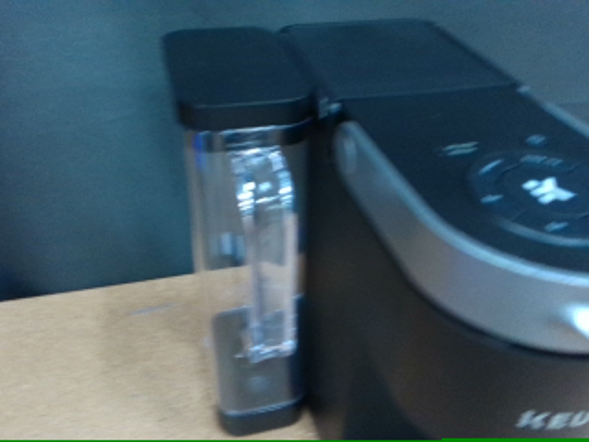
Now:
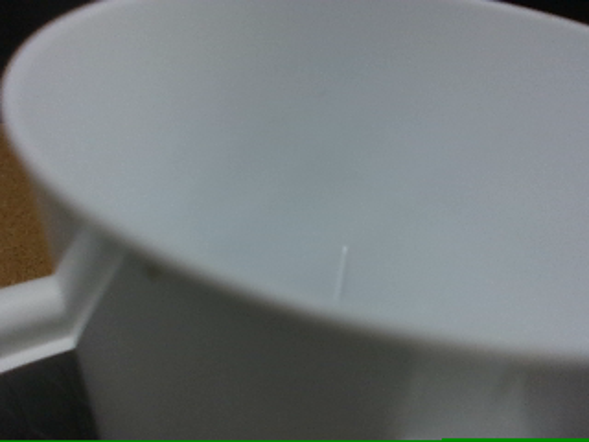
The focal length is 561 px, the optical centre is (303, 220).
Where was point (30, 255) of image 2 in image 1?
out of view
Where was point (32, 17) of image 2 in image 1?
out of view
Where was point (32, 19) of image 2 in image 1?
out of view
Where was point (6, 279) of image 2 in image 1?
out of view
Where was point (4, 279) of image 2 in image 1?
out of view
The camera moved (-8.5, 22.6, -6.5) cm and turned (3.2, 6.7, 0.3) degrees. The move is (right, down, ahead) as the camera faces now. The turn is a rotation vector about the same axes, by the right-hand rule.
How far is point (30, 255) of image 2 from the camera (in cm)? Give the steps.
Match in image 1: out of view, so can't triangulate
Estimated depth ~ 42.3 cm
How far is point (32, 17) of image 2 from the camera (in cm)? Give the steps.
Match in image 1: out of view, so can't triangulate
Estimated depth ~ 56.5 cm
